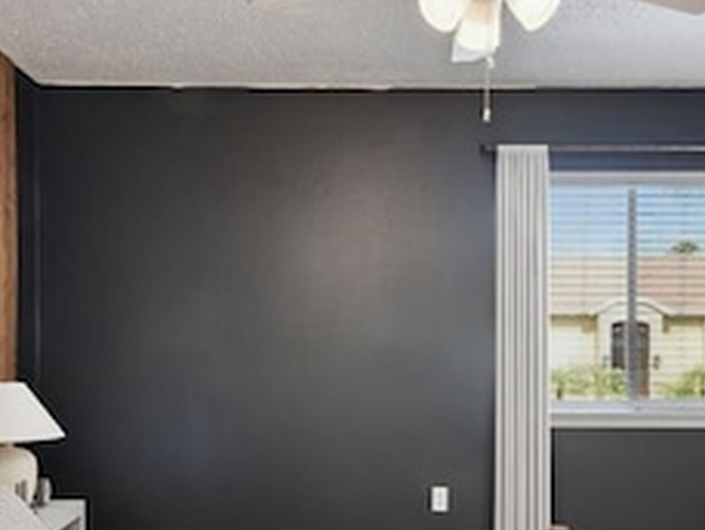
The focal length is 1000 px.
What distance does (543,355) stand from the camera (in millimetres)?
5187

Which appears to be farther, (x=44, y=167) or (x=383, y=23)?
(x=44, y=167)

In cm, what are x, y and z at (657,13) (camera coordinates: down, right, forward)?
(-99, 121, 405)

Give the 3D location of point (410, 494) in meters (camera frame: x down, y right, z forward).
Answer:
(1.22, 0.31, 5.21)

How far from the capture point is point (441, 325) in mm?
5266

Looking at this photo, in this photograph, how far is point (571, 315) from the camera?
17.8 ft

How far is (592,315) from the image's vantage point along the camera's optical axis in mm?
5432

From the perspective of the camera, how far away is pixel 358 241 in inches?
208

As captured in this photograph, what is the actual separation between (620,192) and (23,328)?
10.6ft

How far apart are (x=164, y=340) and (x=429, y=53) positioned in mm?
1999

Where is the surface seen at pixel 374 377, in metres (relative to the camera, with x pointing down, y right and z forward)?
(0.60, 0.12, 5.25)

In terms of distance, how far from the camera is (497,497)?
5.13m

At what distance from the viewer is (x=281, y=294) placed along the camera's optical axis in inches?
208

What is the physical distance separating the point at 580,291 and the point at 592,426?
73 cm

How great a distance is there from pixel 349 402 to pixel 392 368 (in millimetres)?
289

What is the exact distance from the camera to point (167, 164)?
5.30m

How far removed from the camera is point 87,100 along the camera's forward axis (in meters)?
5.33

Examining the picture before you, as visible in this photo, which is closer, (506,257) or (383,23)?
(383,23)

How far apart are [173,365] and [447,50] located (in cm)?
213

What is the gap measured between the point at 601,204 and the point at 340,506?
215cm
